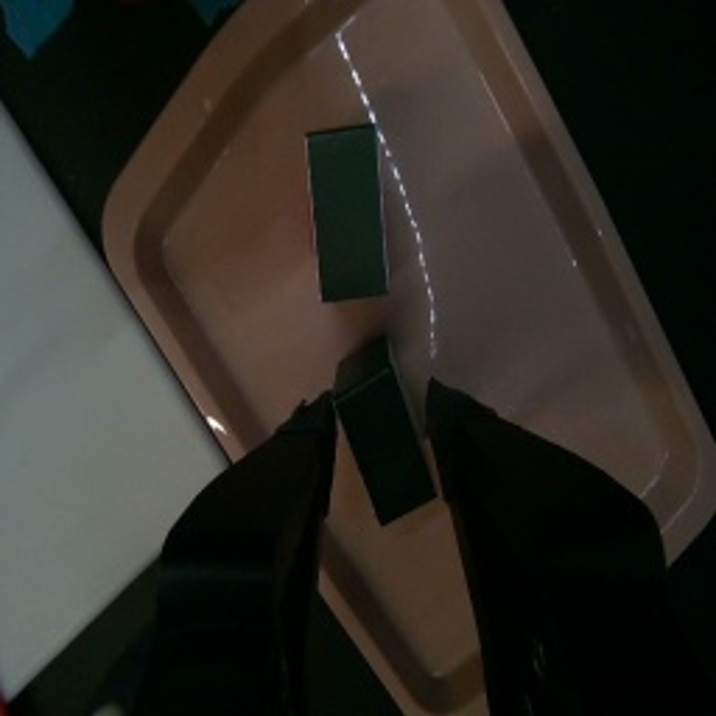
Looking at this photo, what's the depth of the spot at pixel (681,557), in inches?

7.3 inches.

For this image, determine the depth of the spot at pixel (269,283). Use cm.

16.4 centimetres.

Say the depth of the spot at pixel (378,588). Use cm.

18.1 centimetres.

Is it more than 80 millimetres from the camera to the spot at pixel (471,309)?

Yes.

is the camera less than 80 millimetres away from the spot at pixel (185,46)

No.

